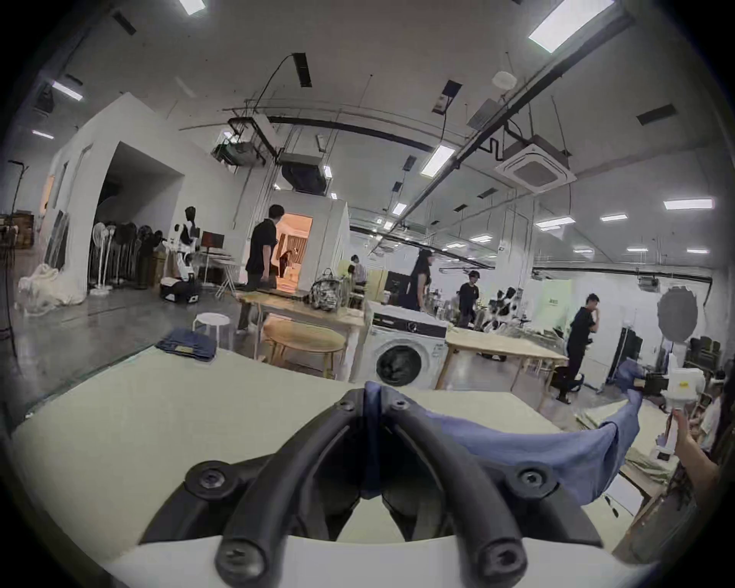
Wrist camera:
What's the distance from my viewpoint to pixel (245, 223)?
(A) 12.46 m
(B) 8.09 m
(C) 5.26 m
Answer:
C
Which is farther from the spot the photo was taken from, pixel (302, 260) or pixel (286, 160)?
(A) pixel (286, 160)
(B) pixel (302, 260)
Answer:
B
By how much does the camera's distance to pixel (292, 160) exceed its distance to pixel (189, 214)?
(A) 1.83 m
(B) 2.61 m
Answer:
A
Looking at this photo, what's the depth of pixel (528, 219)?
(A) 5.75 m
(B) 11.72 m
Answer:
A
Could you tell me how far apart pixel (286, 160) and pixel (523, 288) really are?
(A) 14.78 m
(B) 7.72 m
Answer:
B
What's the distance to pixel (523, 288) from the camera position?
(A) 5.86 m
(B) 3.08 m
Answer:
A
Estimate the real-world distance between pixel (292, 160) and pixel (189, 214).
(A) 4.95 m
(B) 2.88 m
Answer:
B
